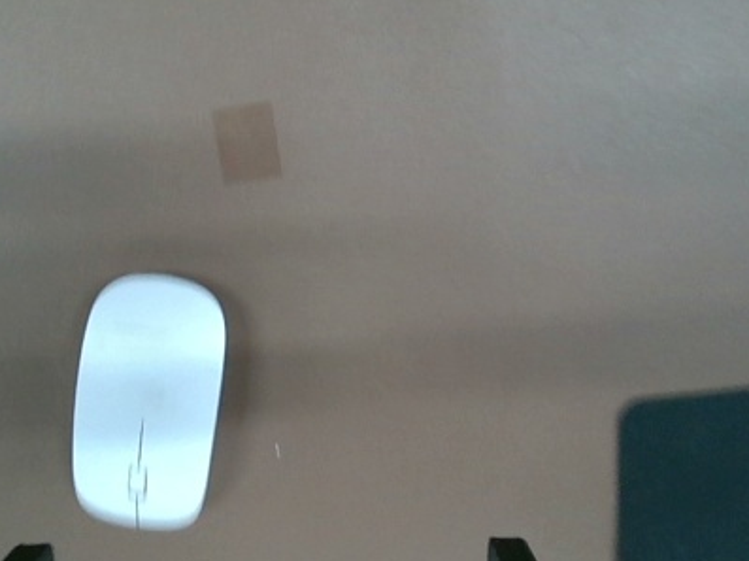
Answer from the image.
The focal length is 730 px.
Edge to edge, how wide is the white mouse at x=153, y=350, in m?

About 0.059m.

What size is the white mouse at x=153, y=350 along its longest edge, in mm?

I'd guess 112mm.

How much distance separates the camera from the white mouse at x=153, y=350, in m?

Estimated at 0.301m.

